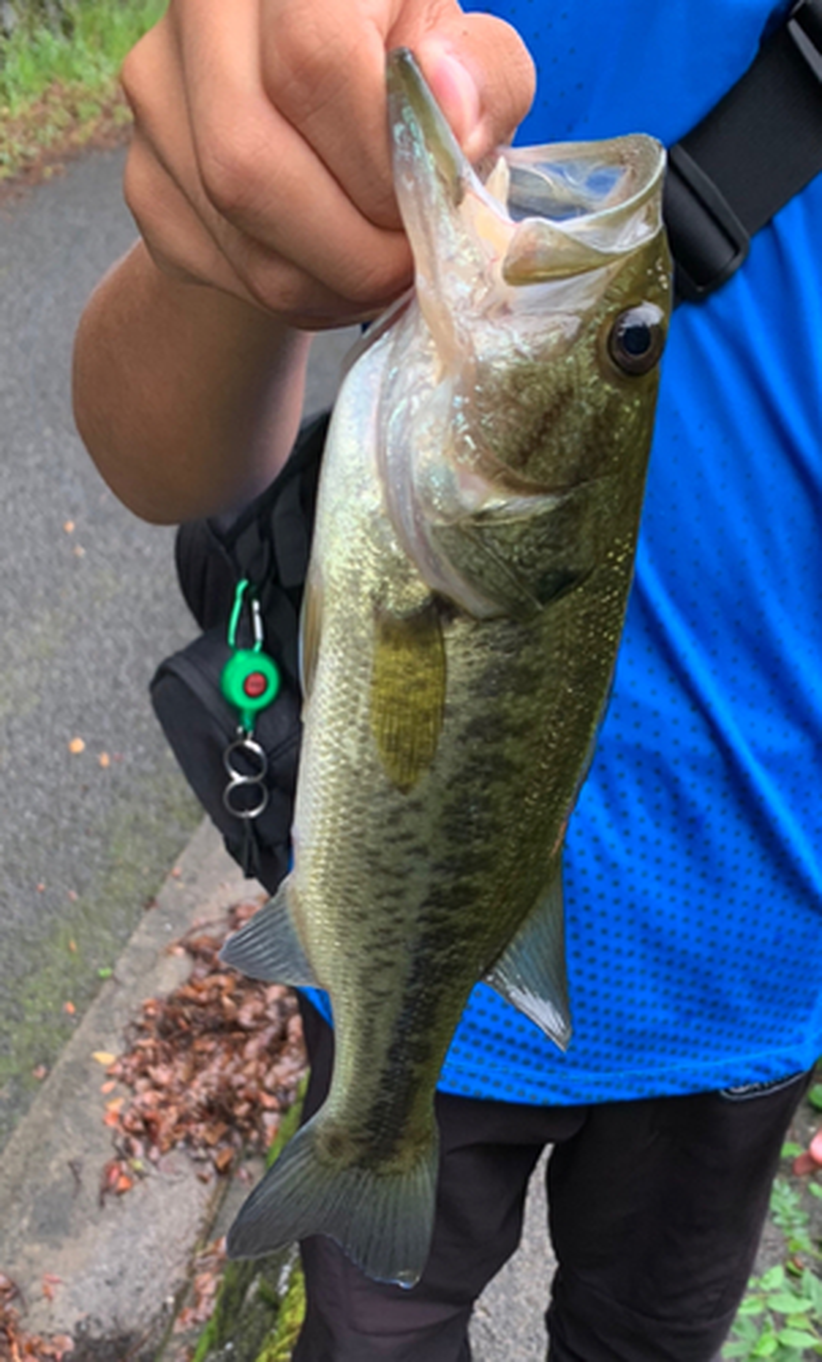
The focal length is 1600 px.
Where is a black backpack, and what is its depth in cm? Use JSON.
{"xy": [194, 676], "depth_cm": 58.2}
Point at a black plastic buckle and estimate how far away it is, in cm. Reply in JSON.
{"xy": [700, 230], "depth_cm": 48.4}
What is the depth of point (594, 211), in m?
0.403
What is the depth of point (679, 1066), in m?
0.597
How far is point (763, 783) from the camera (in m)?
0.551
